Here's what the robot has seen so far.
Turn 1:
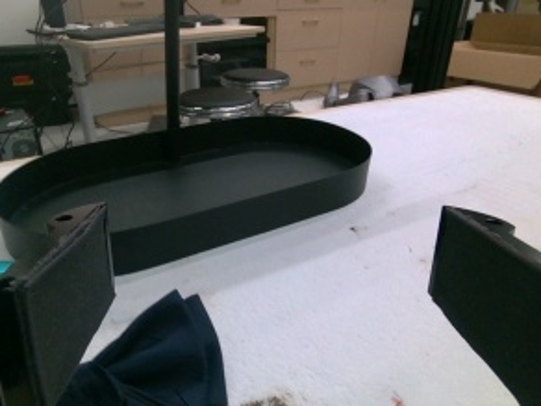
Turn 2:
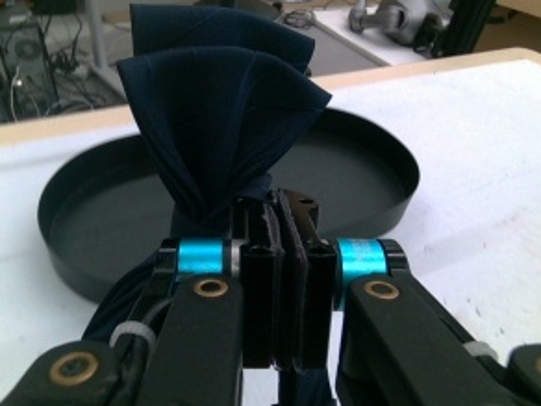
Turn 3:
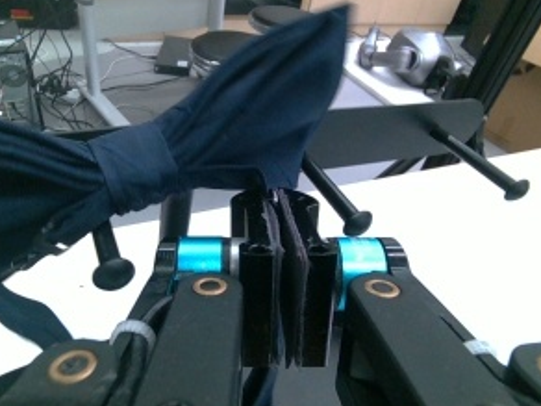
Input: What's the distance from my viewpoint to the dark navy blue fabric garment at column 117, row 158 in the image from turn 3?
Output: 9.0 cm.
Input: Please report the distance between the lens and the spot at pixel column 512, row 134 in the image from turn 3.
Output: 192.7 cm.
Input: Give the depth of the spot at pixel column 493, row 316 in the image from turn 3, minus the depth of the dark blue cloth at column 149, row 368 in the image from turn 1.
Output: 19.1 cm.
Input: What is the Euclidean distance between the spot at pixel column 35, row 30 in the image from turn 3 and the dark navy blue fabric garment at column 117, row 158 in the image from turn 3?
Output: 272.5 cm.
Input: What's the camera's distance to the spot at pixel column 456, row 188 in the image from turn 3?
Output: 49.9 cm.
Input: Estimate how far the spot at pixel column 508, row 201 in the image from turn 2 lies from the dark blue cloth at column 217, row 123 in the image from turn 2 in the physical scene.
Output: 35.7 cm.
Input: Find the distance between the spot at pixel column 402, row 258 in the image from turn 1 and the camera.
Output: 25.6 cm.
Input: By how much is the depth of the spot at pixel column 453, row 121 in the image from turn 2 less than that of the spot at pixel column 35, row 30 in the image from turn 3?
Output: 174.4 cm.
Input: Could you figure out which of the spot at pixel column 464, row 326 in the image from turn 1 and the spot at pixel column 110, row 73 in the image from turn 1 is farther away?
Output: The spot at pixel column 110, row 73 in the image from turn 1.
